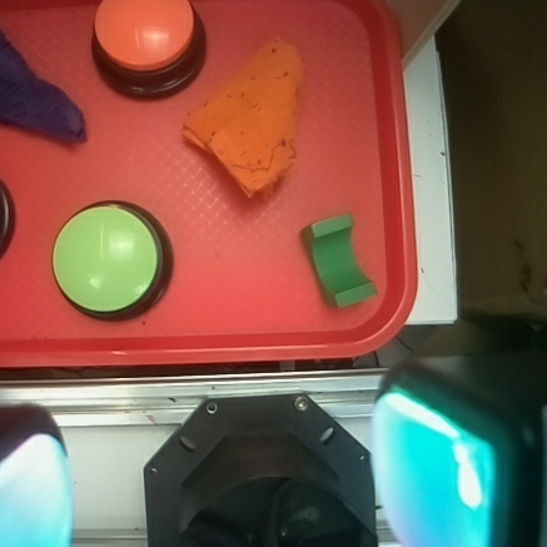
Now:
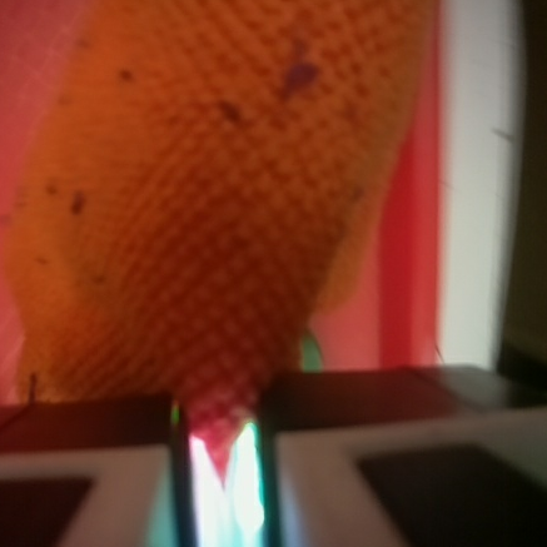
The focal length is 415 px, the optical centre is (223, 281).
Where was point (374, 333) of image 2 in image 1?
[380, 257]
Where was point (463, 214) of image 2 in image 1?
[429, 199]
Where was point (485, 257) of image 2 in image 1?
[443, 225]
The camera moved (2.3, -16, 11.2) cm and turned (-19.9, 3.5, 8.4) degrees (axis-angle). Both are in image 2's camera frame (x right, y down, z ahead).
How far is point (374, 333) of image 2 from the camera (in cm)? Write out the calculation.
Same point in image 1: (380, 257)
Lens distortion: small
With the camera's turn undone = (380, 257) rotated by (19.9, -3.5, -8.4) degrees = (348, 82)
Shift in y = 82 - 333 = -251 px
Pixels from centre = 82 - 281 = -199 px
Depth = (focal length * move down - pixels from centre * move ahead) / shift = (415 * (-16) - (-199) * 11.2) / (-251) = (-6640 - (-2228.8)) / (-251) = -4411.2 / (-251) = 17.6 cm
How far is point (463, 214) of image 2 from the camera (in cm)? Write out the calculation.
Same point in image 1: (429, 199)
Lens distortion: too large to triangulate
Depth by eye ≈ 16.5 cm
